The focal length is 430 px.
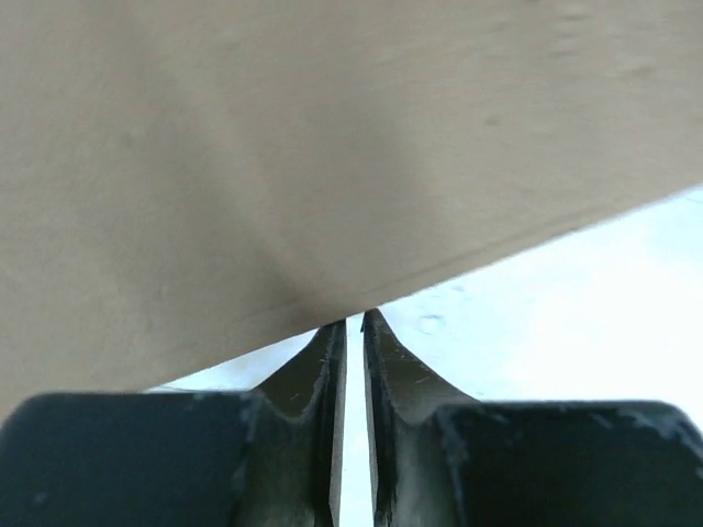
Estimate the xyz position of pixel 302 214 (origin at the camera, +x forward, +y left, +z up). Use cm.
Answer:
(18.1, 2.3, 2.1)

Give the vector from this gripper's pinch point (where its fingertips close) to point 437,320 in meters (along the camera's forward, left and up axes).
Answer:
(0.048, -0.036, -0.007)

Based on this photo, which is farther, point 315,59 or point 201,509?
point 315,59

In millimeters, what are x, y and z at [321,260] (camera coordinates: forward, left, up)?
(186, 16, 1)

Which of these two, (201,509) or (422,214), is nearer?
(201,509)

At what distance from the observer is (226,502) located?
3.3 centimetres

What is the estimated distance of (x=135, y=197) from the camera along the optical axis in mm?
176

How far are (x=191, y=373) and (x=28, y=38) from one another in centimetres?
14.2

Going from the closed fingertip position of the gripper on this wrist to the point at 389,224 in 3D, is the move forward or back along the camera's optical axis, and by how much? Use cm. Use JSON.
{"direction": "forward", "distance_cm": 3.7}

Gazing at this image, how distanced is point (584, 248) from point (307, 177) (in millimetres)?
133

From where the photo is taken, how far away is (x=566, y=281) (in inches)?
8.01

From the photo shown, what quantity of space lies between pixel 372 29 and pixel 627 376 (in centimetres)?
21.0

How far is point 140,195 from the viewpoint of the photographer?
17.6cm

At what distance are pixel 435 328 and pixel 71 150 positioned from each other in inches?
6.69

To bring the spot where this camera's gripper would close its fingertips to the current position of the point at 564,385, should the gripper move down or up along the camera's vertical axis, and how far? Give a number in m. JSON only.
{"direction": "down", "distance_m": 0.043}

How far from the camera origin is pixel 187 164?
17.5cm

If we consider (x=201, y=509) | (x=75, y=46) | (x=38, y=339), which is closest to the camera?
(x=201, y=509)

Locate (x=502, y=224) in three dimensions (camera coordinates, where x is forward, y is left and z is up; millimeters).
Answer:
(198, -67, 18)

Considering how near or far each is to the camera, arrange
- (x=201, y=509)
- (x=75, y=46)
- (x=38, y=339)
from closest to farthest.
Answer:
(x=201, y=509) < (x=75, y=46) < (x=38, y=339)

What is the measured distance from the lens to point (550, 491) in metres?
0.030

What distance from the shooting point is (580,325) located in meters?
0.210

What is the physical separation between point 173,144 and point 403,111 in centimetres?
9.5

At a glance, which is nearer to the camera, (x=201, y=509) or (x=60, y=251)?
(x=201, y=509)

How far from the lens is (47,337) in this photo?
180mm

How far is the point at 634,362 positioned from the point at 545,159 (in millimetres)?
118

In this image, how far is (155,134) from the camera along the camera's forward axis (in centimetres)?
17.1

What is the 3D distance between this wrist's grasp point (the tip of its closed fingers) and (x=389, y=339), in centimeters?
3.6
